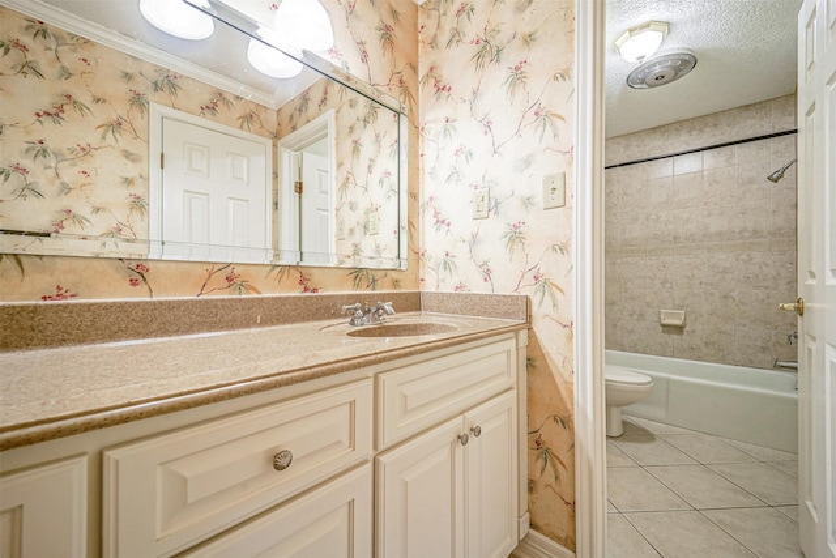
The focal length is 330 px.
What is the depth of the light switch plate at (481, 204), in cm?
132.7
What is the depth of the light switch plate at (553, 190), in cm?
113.3
